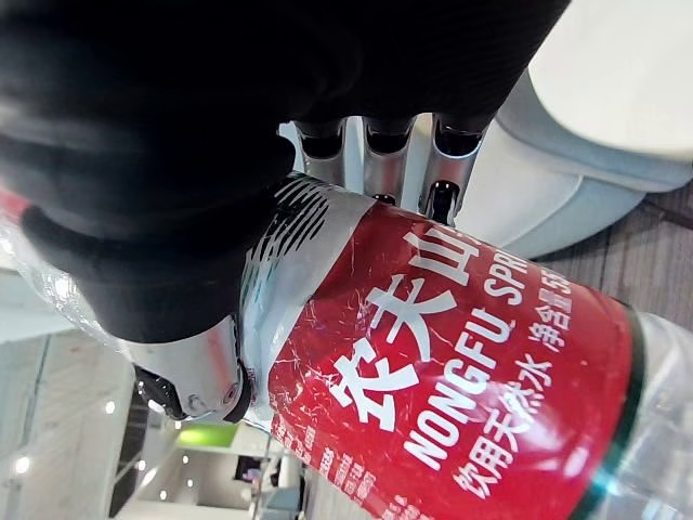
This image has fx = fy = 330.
**How far does the camera sit from the point at [155, 235]?**
48 mm.

**How far does the camera sit from the point at [565, 444]?**
67 mm.

**How far does the camera sit from the point at [49, 278]?**
96 mm.

**How far does the camera sit from the point at [402, 373]?**
75 mm.

**How far does the camera sit from the point at [536, 367]?**
72 mm.

**How far does the camera sit from the point at [367, 453]?**
77 mm.

**How far does the camera sit from the point at [171, 317]?**
60 mm.

